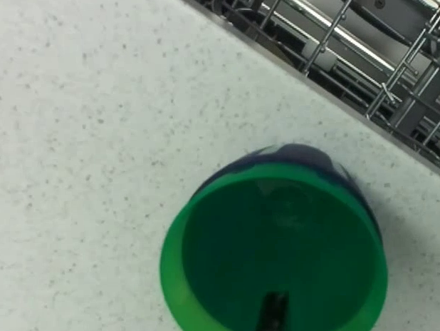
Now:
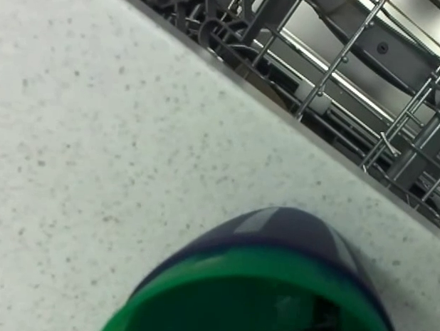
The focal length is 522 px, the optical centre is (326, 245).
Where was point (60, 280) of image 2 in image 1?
[120, 215]
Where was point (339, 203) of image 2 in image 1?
[338, 139]
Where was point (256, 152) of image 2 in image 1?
[269, 101]
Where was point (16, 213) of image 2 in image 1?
[83, 163]
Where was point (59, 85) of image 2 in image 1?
[111, 57]
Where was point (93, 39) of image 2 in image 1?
[135, 17]
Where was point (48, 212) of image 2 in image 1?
[108, 161]
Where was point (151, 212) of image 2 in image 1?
[189, 155]
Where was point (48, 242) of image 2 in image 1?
[109, 185]
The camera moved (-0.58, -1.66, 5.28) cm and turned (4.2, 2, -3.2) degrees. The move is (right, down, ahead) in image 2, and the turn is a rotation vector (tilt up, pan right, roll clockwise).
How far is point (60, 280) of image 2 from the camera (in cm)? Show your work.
Same point in image 1: (120, 215)
Lens distortion: small
Corrected for the turn = (120, 215) rotated by (-4.2, -2, 3.2) degrees = (100, 241)
Disparity in x = 100 − 60 = 40 px
Pixels from centre = 100 − 326 = -226 px
Depth = (focal length × move right − pixels from centre × move ahead) ÷ disparity = (522 × (-0.58) − (-226) × 5.28) ÷ 40 = (-302.76 − (-1193.28)) ÷ 40 = 890.52 ÷ 40 = 22.3 cm
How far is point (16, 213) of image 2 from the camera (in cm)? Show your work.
Same point in image 1: (83, 163)
Lens distortion: small
Corrected for the turn = (83, 163) rotated by (-4.2, -2, 3.2) degrees = (67, 187)
Disparity in x = 67 − 16 = 51 px
Pixels from centre = 67 − 326 = -259 px
Depth = (focal length × move right − pixels from centre × move ahead) ÷ disparity = (522 × (-0.58) − (-259) × 5.28) ÷ 51 = (-302.76 − (-1367.52)) ÷ 51 = 1064.76 ÷ 51 = 20.9 cm
